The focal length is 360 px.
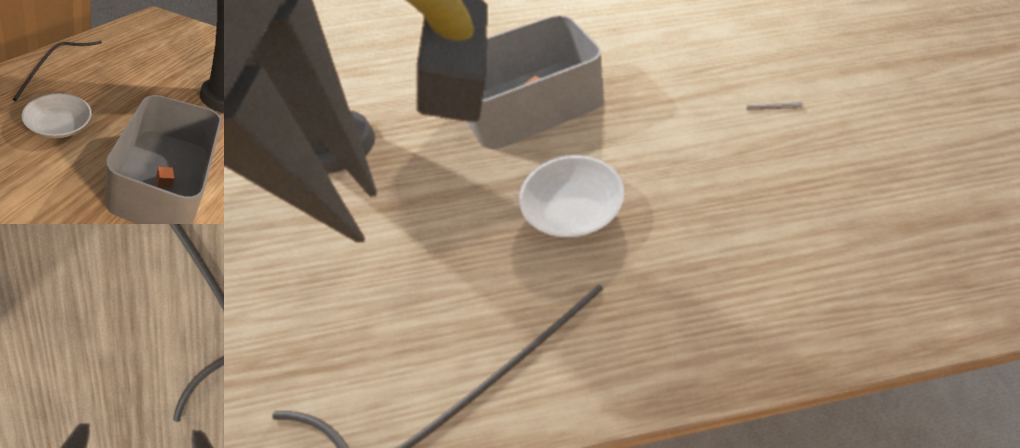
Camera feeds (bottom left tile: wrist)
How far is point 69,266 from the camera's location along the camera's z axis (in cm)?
29.0

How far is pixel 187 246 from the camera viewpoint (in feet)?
0.871

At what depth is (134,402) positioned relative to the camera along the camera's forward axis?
343 millimetres

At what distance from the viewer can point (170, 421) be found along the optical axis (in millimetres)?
348

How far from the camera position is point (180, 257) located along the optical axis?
0.908ft

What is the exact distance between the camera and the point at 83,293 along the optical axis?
0.982 feet

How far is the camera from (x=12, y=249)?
289 mm
